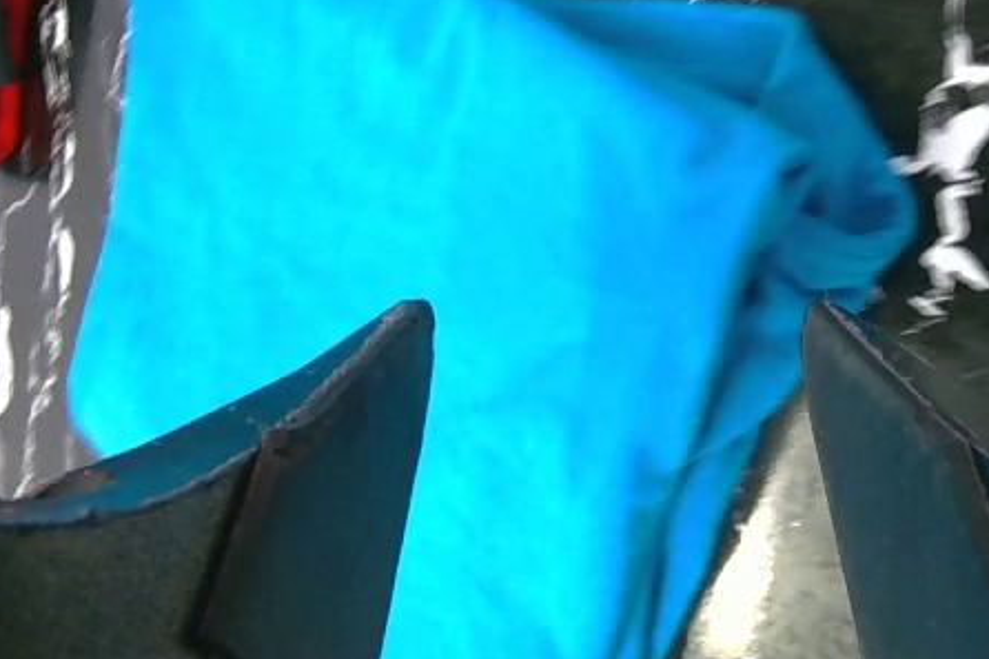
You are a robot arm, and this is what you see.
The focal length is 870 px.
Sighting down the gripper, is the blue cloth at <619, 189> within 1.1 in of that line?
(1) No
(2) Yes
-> (2) Yes
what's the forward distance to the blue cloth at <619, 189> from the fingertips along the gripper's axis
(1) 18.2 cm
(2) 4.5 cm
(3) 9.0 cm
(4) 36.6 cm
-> (2) 4.5 cm
